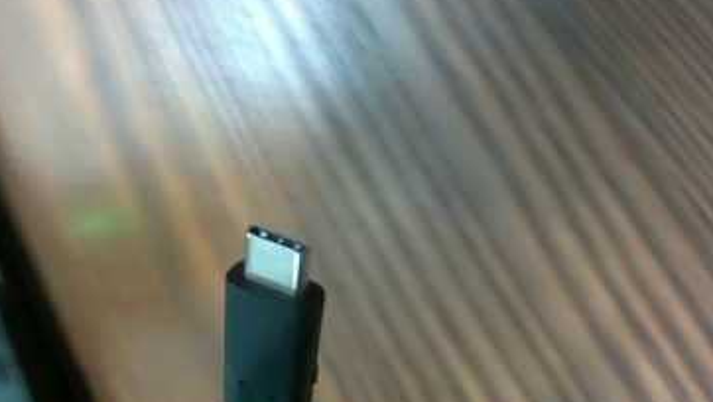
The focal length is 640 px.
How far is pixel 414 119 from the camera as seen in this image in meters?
0.146

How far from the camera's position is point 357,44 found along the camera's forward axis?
15.1cm

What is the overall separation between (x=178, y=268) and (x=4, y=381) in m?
0.107

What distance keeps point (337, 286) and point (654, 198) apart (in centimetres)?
7.7

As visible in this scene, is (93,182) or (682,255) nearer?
(682,255)

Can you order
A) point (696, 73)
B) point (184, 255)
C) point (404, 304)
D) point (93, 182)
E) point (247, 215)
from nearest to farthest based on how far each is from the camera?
point (696, 73) < point (404, 304) < point (247, 215) < point (184, 255) < point (93, 182)

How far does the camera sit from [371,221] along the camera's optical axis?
6.20 inches

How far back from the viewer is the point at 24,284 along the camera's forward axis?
267mm

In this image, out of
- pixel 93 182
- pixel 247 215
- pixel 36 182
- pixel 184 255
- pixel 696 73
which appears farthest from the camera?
pixel 36 182

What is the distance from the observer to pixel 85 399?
0.260m

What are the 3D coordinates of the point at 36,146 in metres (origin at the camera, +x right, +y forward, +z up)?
(-0.134, 0.253, 0.023)

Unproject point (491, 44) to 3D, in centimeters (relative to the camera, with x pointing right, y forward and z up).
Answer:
(2.6, 13.3, 3.1)

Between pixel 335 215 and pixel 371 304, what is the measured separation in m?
0.024

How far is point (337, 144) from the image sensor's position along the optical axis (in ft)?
0.524

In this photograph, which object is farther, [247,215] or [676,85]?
[247,215]

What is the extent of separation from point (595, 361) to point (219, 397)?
12.2 cm

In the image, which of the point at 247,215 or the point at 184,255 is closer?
the point at 247,215

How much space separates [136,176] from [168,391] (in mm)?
79

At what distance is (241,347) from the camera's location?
8.5cm

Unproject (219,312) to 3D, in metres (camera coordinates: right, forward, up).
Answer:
(-0.044, 0.198, -0.035)

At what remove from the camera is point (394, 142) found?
15.0 centimetres

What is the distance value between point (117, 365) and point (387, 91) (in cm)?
16.4

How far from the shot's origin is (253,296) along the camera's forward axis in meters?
0.082
